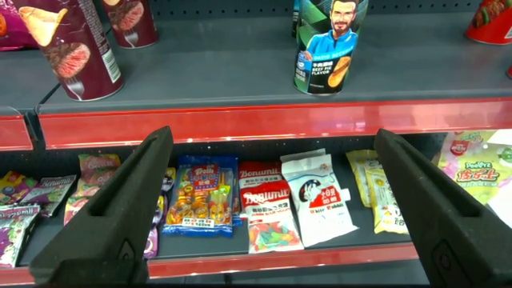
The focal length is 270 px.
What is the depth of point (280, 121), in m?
0.302
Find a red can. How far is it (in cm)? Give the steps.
Location: (129, 12)
Edges: (112, 26), (151, 15)
Apparent size = sqrt((151 - 112)**2 + (26 - 15)**2) = 41 px
Real size ~ 6.0 cm
Distance from the camera = focal length * real size / apparent size = 270 * 6.0 / 41 = 39.5 cm
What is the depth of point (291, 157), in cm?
72.3
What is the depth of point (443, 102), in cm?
31.2
